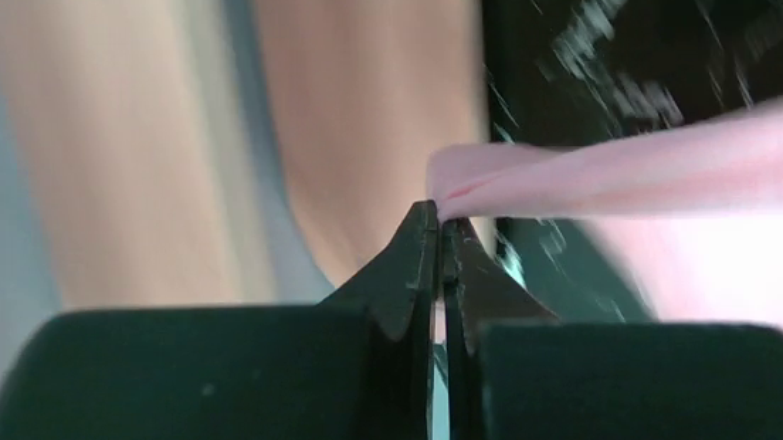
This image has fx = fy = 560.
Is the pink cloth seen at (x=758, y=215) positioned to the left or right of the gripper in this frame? Right
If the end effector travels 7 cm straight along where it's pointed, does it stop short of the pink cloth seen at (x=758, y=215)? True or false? False
